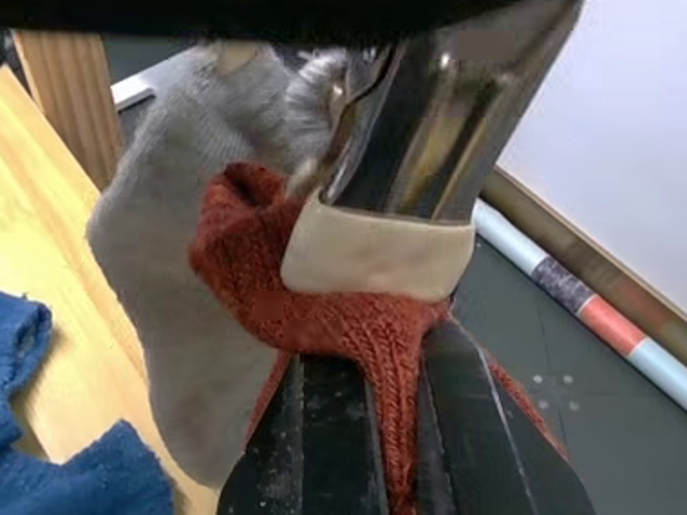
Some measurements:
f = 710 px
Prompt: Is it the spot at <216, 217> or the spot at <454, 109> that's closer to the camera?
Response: spot at <454, 109>

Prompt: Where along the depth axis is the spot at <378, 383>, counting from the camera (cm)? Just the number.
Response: 6.9

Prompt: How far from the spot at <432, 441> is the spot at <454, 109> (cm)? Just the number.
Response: 3.0

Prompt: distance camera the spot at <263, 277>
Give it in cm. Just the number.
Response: 7.9

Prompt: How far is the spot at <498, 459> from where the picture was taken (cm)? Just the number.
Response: 6.3

